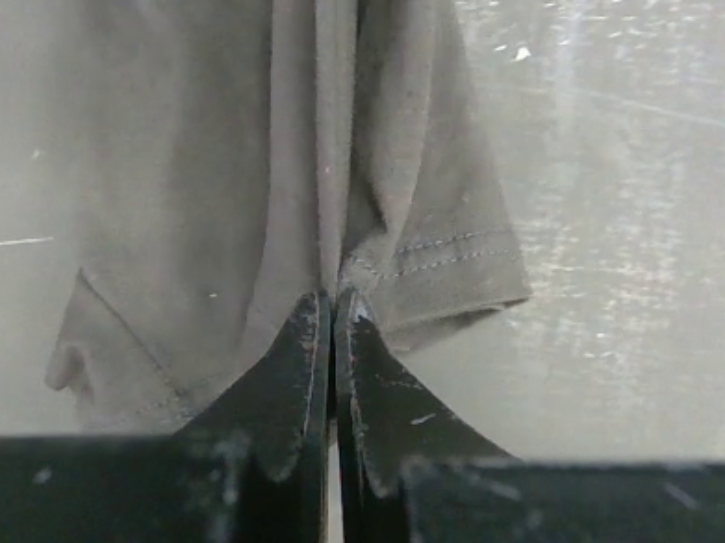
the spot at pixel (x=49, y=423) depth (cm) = 21
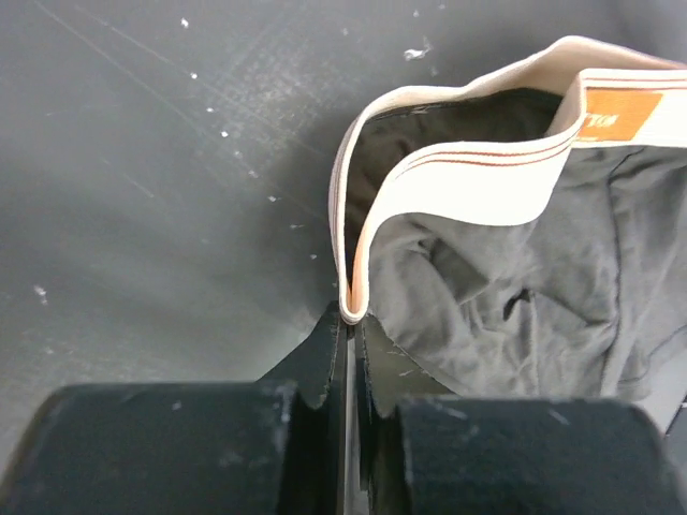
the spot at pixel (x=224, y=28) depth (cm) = 14
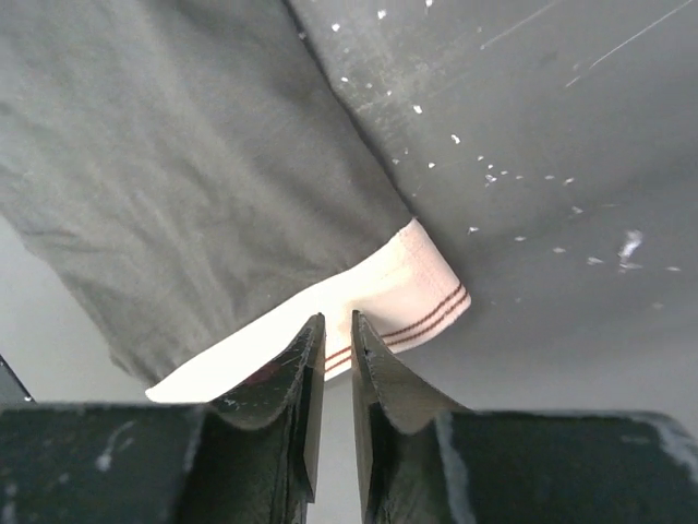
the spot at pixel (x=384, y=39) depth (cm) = 14
